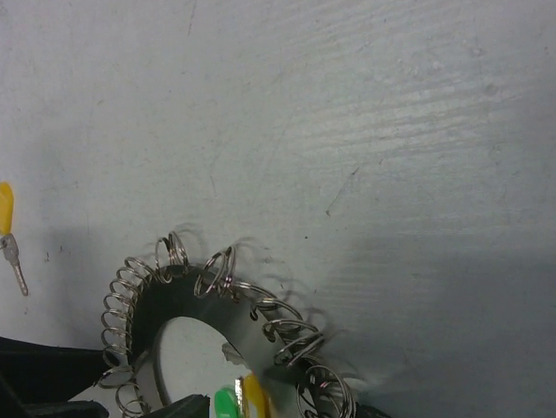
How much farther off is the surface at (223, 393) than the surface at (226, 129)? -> 3.2 cm
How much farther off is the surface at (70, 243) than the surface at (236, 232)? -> 8.6 cm
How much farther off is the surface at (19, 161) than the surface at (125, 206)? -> 5.9 cm
